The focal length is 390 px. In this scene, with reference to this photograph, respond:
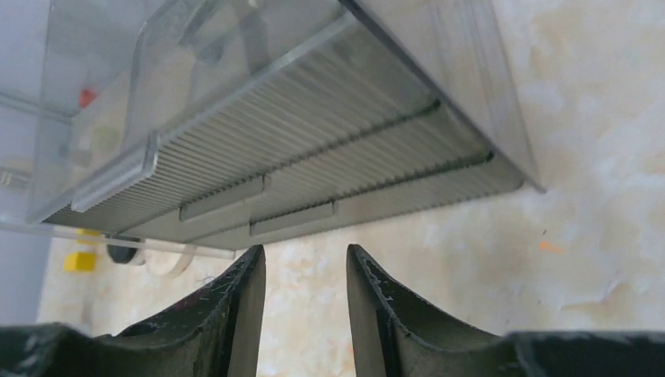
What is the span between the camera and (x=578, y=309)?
0.18 metres

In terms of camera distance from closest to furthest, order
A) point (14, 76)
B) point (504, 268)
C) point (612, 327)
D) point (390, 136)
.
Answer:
1. point (390, 136)
2. point (612, 327)
3. point (504, 268)
4. point (14, 76)

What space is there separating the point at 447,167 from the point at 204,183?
0.11m

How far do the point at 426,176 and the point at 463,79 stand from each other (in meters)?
0.05

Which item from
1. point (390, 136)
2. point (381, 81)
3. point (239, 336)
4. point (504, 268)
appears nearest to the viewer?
point (239, 336)

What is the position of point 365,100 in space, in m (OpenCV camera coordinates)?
(0.010, -0.027, 0.121)

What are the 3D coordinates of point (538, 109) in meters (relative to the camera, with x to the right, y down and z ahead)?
(0.109, -0.042, 0.212)

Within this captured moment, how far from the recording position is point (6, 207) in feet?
2.27

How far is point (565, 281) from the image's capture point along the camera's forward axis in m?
0.18

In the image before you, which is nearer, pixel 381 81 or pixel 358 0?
pixel 358 0

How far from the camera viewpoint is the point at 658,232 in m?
0.17

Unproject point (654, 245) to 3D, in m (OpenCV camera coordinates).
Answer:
(0.136, 0.024, 0.169)

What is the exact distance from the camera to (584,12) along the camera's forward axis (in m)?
0.21

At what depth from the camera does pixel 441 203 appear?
0.23 m

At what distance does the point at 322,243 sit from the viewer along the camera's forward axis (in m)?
0.28

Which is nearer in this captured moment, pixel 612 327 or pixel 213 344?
pixel 213 344

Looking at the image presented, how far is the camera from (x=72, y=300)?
562mm

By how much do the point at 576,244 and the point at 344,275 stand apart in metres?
0.14

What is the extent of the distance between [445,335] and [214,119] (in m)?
0.09

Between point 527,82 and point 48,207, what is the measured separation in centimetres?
26.9

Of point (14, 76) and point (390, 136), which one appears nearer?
point (390, 136)

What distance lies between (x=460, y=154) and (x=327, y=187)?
0.06 metres

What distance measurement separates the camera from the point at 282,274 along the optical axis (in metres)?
0.30
